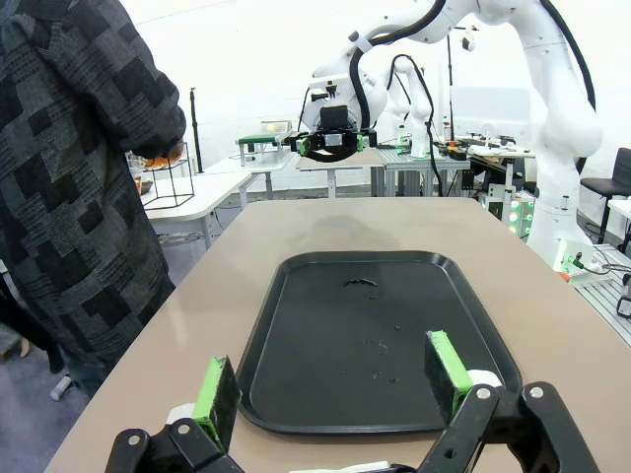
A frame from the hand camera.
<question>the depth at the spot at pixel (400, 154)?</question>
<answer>242.1 cm</answer>
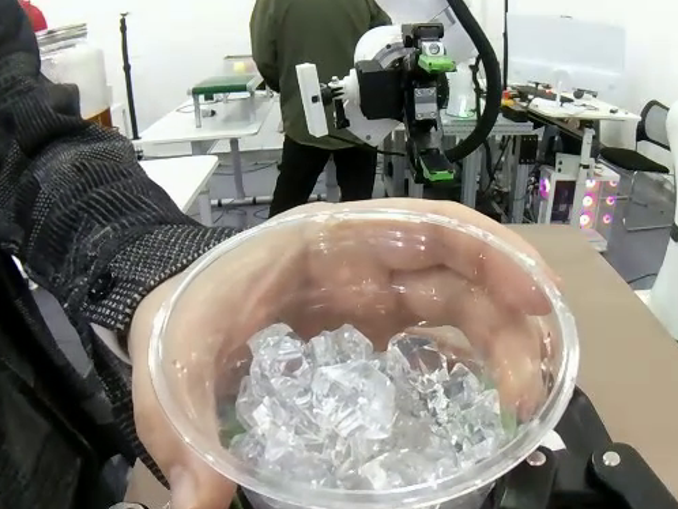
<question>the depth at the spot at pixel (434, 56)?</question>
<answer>36.7 cm</answer>
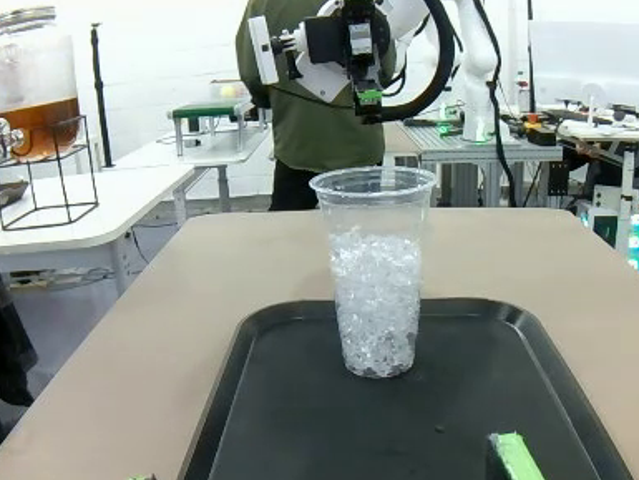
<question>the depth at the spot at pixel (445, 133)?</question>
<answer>248.3 cm</answer>
